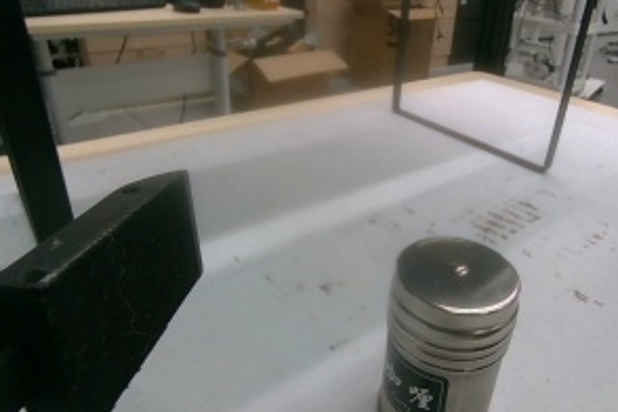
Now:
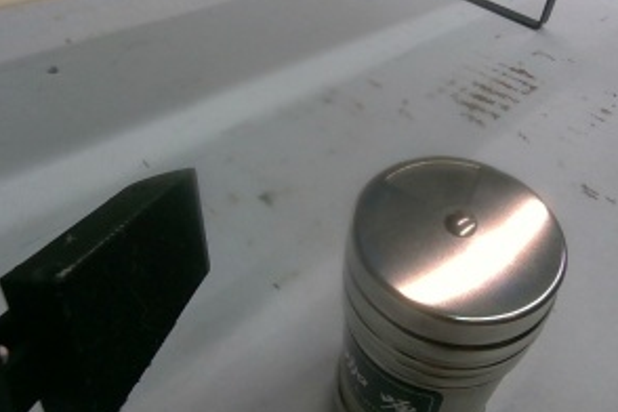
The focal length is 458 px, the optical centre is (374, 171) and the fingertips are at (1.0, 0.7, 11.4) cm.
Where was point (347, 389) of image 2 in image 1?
[385, 400]
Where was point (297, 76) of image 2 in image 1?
[349, 203]
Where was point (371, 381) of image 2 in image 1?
[403, 379]
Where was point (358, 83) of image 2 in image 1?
[396, 209]
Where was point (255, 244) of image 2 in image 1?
[316, 319]
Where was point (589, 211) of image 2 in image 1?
[579, 310]
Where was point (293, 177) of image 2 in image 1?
[345, 274]
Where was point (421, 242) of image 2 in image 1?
[436, 276]
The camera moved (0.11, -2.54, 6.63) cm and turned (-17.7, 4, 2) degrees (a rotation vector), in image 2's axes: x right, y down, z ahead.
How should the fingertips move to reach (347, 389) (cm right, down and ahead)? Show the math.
Same point in image 1: (385, 400)
Lens distortion: small
With the camera's turn undone = (385, 400) rotated by (17.7, -4, -2) degrees = (358, 243)
Parallax in y = 243 − 389 = -146 px
Pixels from centre = 243 − 171 = 72 px
Depth = (focal length × move down − pixels from centre × move ahead) ÷ parallax = (458 × (-2.54) − 72 × 6.63) ÷ (-146) = (-1163.32 − 477.36) ÷ (-146) = -1640.68 ÷ (-146) = 11.2 cm
Right of the camera = (x − centre x) × depth ÷ focal length = (347 − 374) × 11.2 ÷ 458 = -0.7 cm
Down from the camera = (y − centre y) × depth ÷ focal length = (389 − 171) × 11.2 ÷ 458 = 5.3 cm
From the fingertips = (right, down, depth) − fingertips = (-0.7, 5.3, 11.2) − (1.0, 0.7, 11.4) = (-1.7, 4.6, -0.2) cm
Would closing now pinch that exact spot? no
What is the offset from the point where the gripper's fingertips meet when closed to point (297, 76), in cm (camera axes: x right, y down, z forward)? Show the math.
Same point in image 1: (349, 203)
Lens distortion: small
With the camera's turn undone = (349, 203) rotated by (17.7, -4, -2) degrees = (314, 61)
Parallax in x = 314 − 297 = 17 px
Pixels from centre = 314 − 374 = -60 px
Depth = (focal length × move right − pixels from centre × move ahead) ÷ parallax = (458 × 0.11 − (-60) × 6.63) ÷ 17 = (50.38 − (-397.8)) ÷ 17 = 448.18 ÷ 17 = 26.4 cm
Right of the camera = (x − centre x) × depth ÷ focal length = (297 − 374) × 26.4 ÷ 458 = -4.4 cm
Down from the camera = (y − centre y) × depth ÷ focal length = (76 − 171) × 26.4 ÷ 458 = -5.5 cm
From the fingertips = (right, down, depth) − fingertips = (-4.4, -5.5, 26.4) − (1.0, 0.7, 11.4) = (-5.4, -6.2, 15.0) cm
Would closing now pinch that exact spot? no
